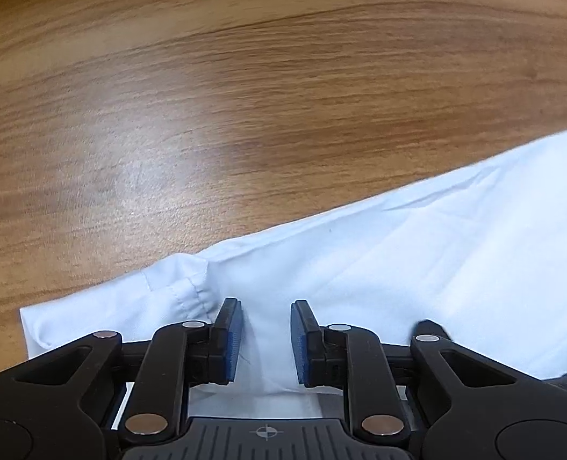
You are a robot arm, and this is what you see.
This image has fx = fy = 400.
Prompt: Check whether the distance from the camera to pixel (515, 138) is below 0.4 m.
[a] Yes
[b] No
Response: [a] Yes

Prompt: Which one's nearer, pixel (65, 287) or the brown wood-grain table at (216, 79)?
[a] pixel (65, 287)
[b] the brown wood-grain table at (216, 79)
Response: [a] pixel (65, 287)

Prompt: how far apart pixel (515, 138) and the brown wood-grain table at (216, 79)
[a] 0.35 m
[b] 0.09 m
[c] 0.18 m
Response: [c] 0.18 m

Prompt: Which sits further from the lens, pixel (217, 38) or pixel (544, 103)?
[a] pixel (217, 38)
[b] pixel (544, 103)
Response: [b] pixel (544, 103)

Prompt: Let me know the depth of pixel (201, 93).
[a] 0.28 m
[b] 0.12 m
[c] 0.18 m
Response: [c] 0.18 m

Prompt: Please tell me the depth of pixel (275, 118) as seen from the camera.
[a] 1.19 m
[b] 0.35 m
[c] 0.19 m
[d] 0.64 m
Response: [c] 0.19 m

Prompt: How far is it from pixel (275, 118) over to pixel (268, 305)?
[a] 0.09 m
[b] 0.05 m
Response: [a] 0.09 m

